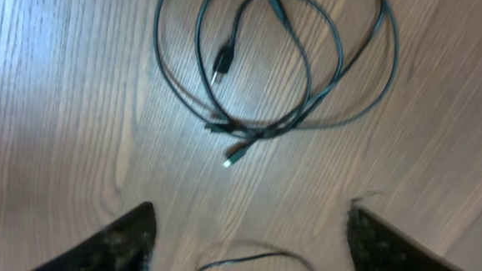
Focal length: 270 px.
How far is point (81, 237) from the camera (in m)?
0.350
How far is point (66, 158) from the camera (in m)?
0.305
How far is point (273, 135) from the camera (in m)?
0.330
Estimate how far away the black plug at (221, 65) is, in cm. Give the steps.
Real size ≈ 4.3 cm
Endpoints: (216, 81), (229, 43)
Apparent size = √((229 - 216)² + (81 - 43)²) = 40 px
Depth = focal length × real size / apparent size = 270 × 4.3 / 40 = 29.0 cm
